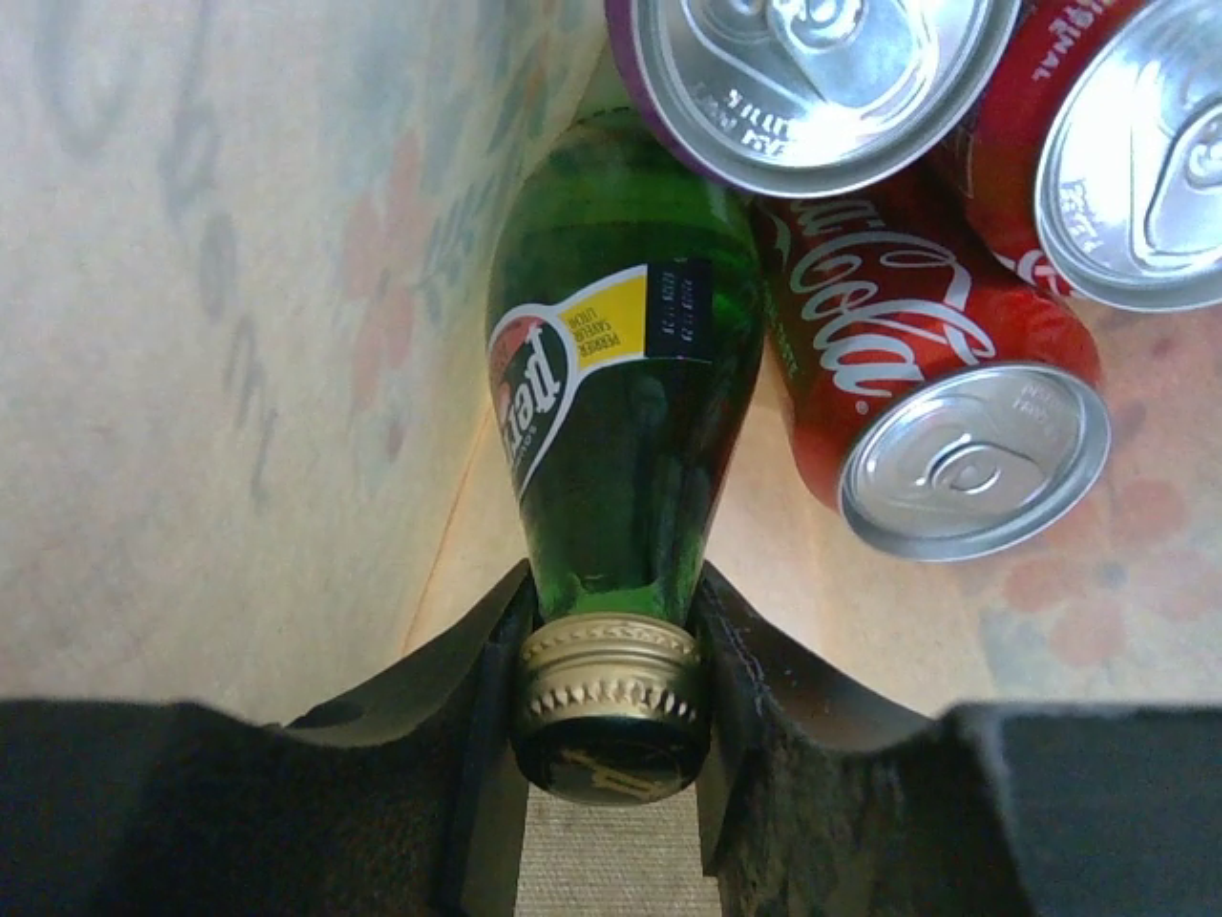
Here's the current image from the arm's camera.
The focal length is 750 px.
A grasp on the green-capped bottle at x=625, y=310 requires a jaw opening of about 1.5 in.
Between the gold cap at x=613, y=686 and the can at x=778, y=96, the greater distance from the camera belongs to the can.
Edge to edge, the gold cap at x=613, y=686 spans 0.7 in.
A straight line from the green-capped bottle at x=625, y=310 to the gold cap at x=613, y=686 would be 2.5 in long.
